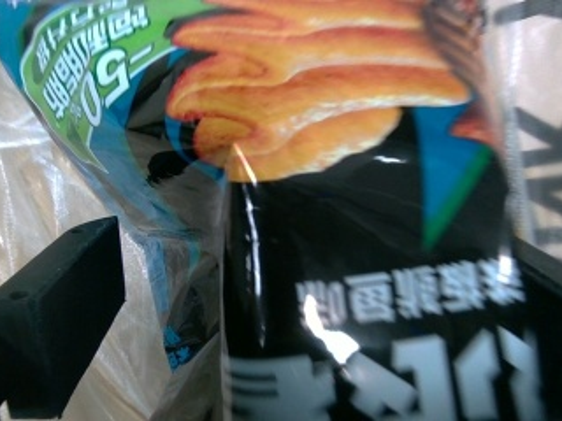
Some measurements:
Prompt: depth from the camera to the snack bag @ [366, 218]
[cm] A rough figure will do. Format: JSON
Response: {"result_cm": 5}

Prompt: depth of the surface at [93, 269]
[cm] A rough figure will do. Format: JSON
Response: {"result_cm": 8}

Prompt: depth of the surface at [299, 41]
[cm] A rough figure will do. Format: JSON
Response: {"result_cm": 7}

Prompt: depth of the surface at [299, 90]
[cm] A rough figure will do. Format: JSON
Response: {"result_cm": 6}

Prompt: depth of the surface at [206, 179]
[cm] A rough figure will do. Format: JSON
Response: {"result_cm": 6}

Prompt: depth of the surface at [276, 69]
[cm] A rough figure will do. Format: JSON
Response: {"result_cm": 6}

